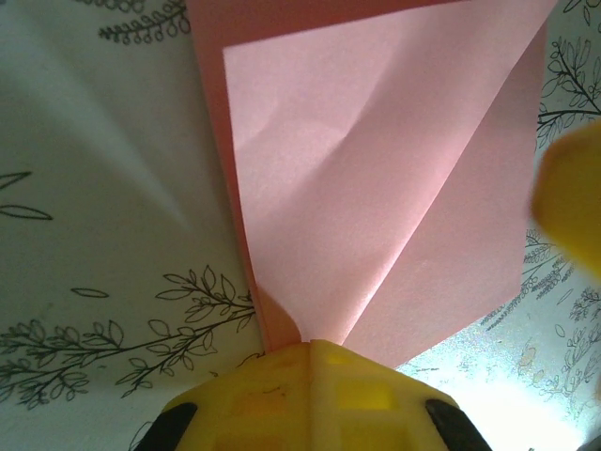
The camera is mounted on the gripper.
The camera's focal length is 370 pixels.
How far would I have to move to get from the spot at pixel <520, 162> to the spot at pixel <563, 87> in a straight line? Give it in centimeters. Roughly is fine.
~3 centimeters.
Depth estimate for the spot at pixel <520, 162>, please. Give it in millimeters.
~113 millimeters.
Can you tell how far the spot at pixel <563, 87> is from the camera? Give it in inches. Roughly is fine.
~4 inches.
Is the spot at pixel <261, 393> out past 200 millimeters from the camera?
No.
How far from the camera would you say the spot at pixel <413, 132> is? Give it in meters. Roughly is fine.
~0.09 meters.
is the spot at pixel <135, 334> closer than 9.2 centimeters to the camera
Yes.
